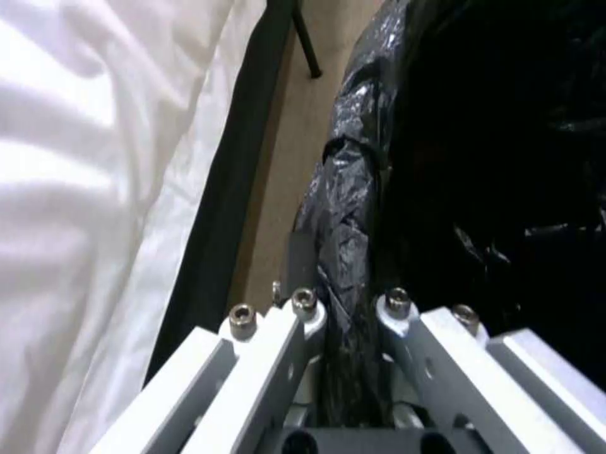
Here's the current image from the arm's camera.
### what's the real distance the spot at pixel (x=211, y=77) to the spot at pixel (x=138, y=267)
(Unit: centimetres)
15.6 centimetres.

### Work out how far the spot at pixel (x=132, y=170) is from the camera's viewpoint. (Unit: centimetres)
21.1 centimetres.

### Guess how far the spot at pixel (x=138, y=267) is from the lens. (Unit: centimetres)
22.3 centimetres.

### In this picture, how far from the camera is the spot at pixel (x=50, y=26) (centimetres)?
16.5 centimetres.

### Work out how far the spot at pixel (x=211, y=77) is from the camera's viewpoint. (Unit: centimetres)
30.1 centimetres.

### What's the depth of the spot at pixel (x=155, y=210) in this frame (centimetres)?
23.6 centimetres.

### What is the depth value of the spot at pixel (x=100, y=370) (centimetres)?
19.6 centimetres.

